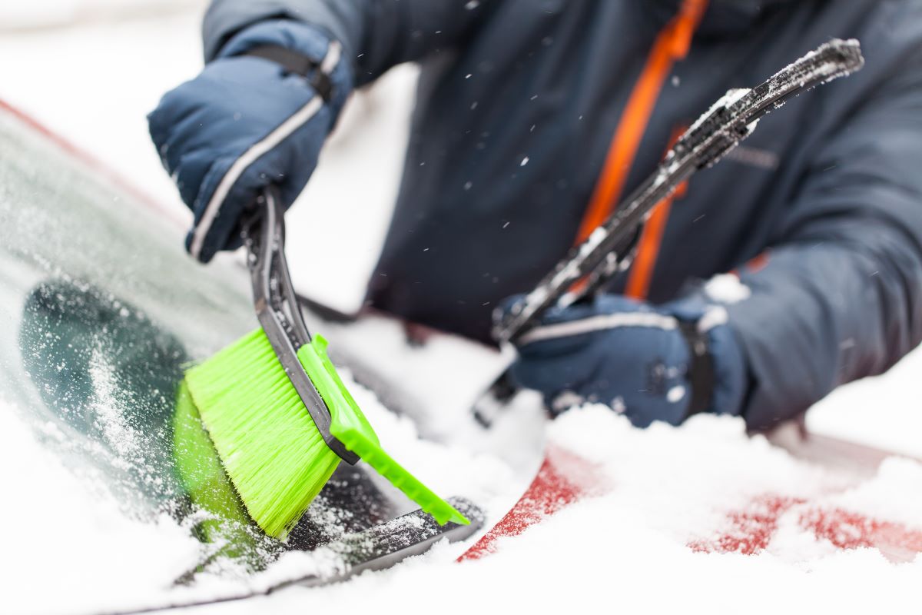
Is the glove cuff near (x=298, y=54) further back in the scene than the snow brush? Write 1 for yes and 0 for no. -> 1
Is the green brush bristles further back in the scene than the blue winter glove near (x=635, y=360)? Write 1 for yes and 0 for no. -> 0
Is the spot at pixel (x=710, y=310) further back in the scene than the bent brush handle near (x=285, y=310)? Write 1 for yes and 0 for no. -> 1
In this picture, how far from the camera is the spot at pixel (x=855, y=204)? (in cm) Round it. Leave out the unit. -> 122
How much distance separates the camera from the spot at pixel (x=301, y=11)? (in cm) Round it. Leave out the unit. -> 113
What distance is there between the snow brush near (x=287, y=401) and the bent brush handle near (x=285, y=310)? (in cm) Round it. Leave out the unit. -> 9
